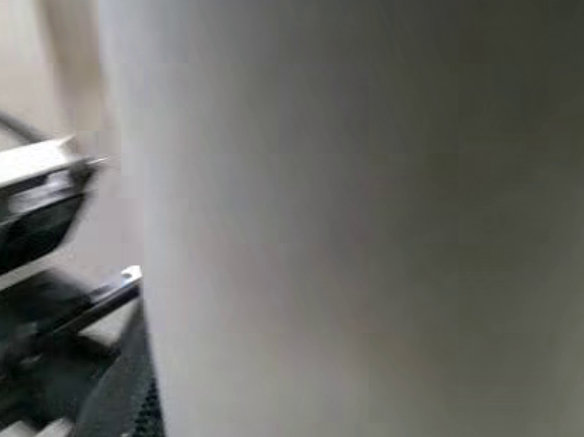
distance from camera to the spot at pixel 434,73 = 1.9 inches
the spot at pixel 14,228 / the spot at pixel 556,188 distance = 8.1 inches
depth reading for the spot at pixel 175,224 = 2.5 inches
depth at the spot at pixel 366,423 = 2.5 inches
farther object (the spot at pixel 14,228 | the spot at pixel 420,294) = The spot at pixel 14,228
